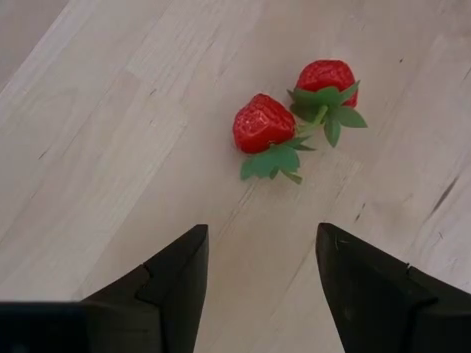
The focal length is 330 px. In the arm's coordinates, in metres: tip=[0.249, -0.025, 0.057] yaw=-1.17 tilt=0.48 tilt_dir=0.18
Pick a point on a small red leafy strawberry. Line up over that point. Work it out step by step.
Small red leafy strawberry: pixel (323, 94)
Where the gripper would land: (231, 234)
Offset right in the picture ≈ 0.041 m
Offset up in the picture ≈ 0.066 m
Picture right, in the arm's axes = (cos(yaw), sin(yaw)) = (cos(-1.17), sin(-1.17)) = (0.390, -0.921)
Picture up, in the arm's axes = (-sin(yaw), cos(yaw)) = (0.921, 0.390)
Move = offset right · picture right + offset up · picture up = 0.041 · (0.390, -0.921) + 0.066 · (0.921, 0.390) = (0.077, -0.012) m
Target = tip + move = (0.249, -0.025) + (0.077, -0.012) = (0.326, -0.037) m
Length of the move = √(0.077² + (-0.012)²) = 0.078 m
Already lined up (within 0.02 m)? 0.078 ≥ 0.02, so no
